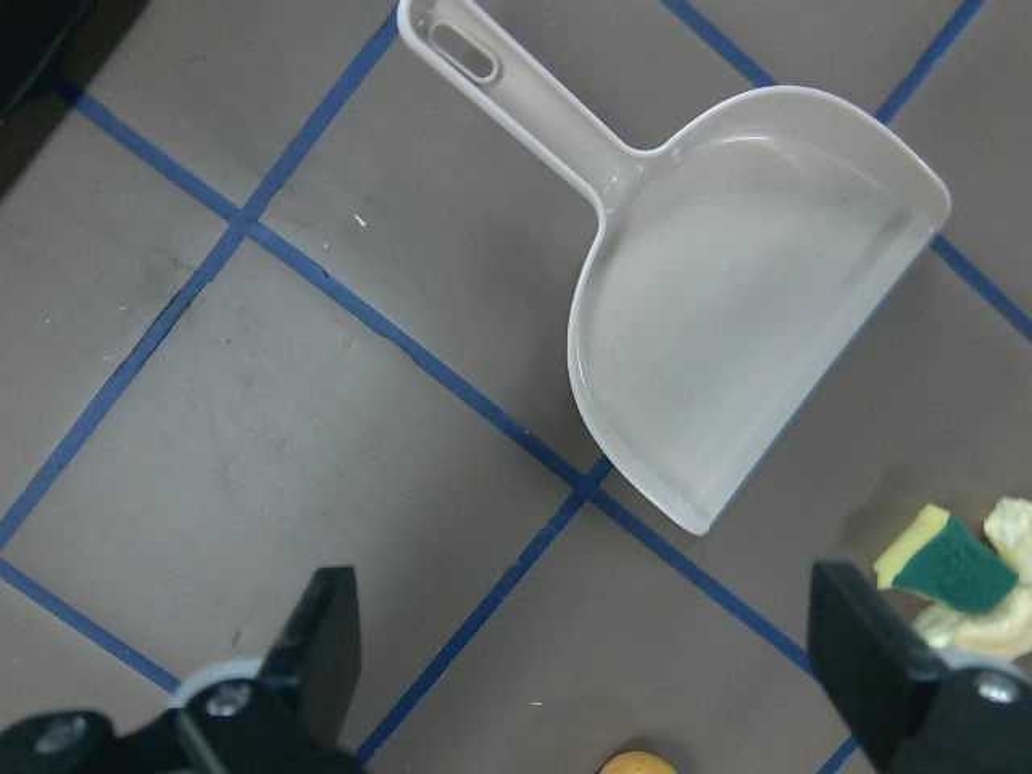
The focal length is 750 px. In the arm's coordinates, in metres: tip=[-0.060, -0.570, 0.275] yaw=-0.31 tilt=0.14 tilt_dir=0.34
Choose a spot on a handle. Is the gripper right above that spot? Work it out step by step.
Handle: at (460, 41)
Going straight down, the gripper lands at: (508, 395)
Gap right in the picture ≈ -0.022 m
Gap up in the picture ≈ 0.169 m
Picture right, in the arm's axes = (cos(yaw), sin(yaw)) = (cos(-0.31), sin(-0.31)) = (0.952, -0.305)
Picture up, in the arm's axes = (-sin(yaw), cos(yaw)) = (0.305, 0.952)
Move = gap right × picture right + gap up × picture up = -0.022 × (0.952, -0.305) + 0.169 × (0.305, 0.952) = (0.031, 0.168) m
Goal = tip + move = (-0.060, -0.570) + (0.031, 0.168) = (-0.029, -0.402) m
Distance to move = √(0.031² + 0.168²) = 0.171 m
Lined up (within 0.02 m)? 0.171 ≥ 0.02, so no
